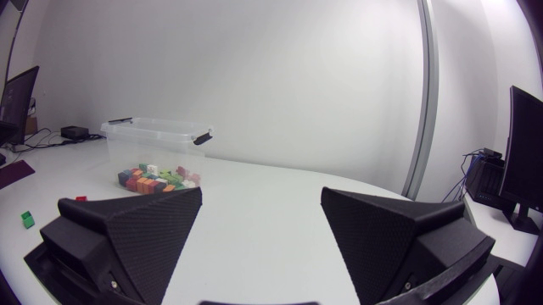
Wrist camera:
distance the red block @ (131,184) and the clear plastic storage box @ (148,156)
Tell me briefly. The distance is about 12.0 centimeters.
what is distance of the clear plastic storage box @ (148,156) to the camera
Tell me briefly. About 38.4 centimeters.
